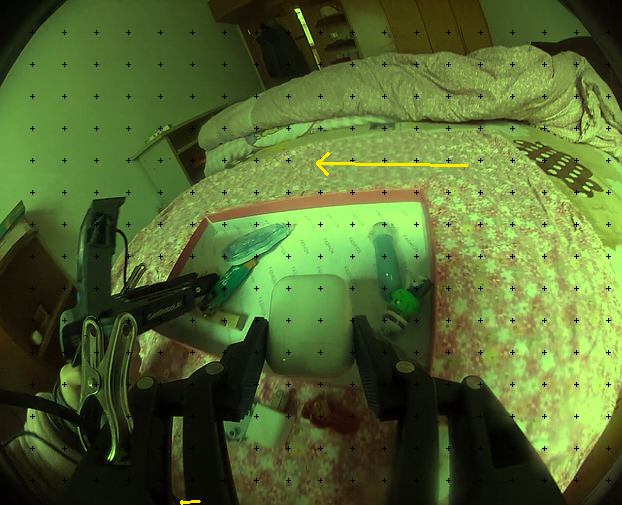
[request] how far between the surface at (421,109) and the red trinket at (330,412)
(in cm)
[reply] 70.5 cm
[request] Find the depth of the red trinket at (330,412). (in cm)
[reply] 13.9 cm
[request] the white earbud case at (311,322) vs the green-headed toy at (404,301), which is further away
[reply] the green-headed toy
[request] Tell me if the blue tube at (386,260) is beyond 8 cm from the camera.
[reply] yes
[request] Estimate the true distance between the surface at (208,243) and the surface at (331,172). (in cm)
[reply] 23.1 cm
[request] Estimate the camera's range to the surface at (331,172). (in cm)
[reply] 38.9 cm
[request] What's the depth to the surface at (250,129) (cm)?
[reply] 72.7 cm
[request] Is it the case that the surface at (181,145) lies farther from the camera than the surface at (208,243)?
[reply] yes
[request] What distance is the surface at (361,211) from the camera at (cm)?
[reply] 24.1 cm
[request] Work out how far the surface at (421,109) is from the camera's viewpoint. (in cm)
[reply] 51.3 cm
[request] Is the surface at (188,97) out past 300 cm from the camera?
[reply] no
